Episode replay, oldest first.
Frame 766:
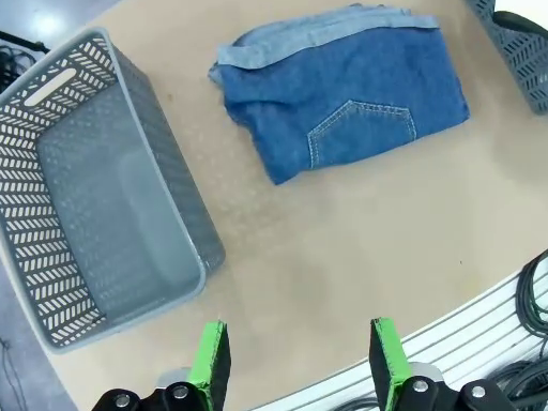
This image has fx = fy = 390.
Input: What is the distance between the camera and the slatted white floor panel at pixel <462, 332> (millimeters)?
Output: 575
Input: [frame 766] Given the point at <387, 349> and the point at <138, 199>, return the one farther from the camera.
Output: point at <138, 199>
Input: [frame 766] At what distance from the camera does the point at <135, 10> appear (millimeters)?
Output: 482
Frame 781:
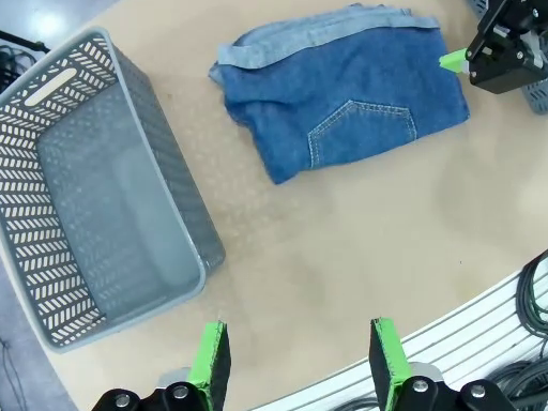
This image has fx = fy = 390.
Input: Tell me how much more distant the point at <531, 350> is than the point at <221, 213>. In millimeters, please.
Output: 90
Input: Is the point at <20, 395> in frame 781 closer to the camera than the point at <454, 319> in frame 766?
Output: No
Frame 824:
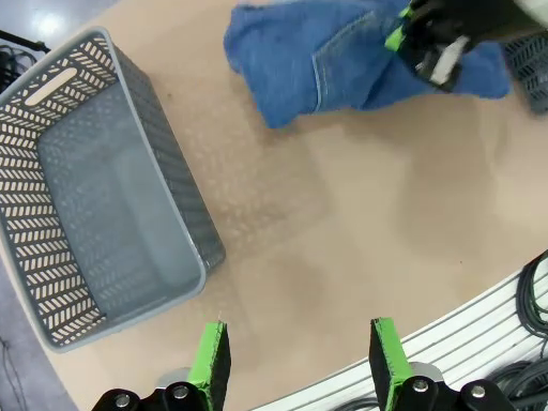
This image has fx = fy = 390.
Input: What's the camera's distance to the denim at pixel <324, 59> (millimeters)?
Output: 290
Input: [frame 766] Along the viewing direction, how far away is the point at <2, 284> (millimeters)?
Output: 1503
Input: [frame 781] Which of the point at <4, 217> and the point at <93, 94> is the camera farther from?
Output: point at <93, 94>
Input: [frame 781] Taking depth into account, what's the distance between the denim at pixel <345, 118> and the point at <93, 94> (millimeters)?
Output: 338
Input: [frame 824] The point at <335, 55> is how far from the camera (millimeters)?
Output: 290
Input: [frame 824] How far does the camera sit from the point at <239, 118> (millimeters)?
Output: 467
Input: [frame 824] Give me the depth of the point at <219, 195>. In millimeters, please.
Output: 470
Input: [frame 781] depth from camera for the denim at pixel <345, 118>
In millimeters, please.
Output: 419
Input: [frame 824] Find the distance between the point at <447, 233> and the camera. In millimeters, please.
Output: 440
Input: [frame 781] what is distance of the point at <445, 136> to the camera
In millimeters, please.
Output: 440
